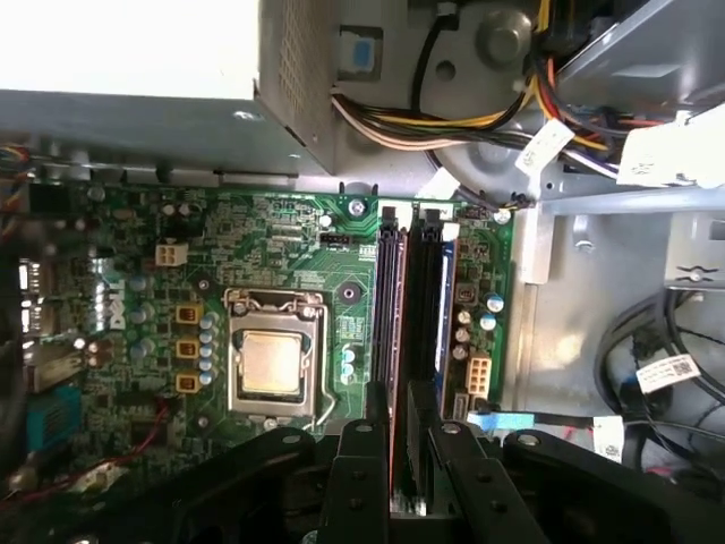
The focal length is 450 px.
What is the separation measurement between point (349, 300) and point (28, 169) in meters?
0.148

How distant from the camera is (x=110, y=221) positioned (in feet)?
0.744

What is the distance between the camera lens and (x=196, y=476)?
90mm

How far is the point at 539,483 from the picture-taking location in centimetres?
10.1

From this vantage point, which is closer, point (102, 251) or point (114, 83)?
point (114, 83)

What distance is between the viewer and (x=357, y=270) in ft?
0.743

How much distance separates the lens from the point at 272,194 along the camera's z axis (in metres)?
0.223

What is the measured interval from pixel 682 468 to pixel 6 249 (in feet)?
1.097

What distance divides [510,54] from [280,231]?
5.70 inches

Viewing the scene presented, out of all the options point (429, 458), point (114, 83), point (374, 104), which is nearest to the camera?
point (114, 83)

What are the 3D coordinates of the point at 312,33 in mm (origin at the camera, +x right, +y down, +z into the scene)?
(-16, -76, 139)

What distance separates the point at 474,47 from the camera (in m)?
0.221

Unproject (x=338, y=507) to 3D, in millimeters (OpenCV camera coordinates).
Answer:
(-4, 40, 78)

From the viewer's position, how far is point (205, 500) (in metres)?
0.083

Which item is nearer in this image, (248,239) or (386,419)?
(386,419)

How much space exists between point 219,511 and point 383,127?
0.175 meters

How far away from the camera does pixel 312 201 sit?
0.223m

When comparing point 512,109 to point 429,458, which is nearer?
point 429,458

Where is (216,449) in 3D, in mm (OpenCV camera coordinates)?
(-79, 94, 242)

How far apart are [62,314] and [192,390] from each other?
0.081m

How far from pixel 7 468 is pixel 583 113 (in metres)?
0.291

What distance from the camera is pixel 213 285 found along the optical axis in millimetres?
229

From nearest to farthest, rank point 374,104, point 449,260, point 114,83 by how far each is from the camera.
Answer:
point 114,83, point 449,260, point 374,104
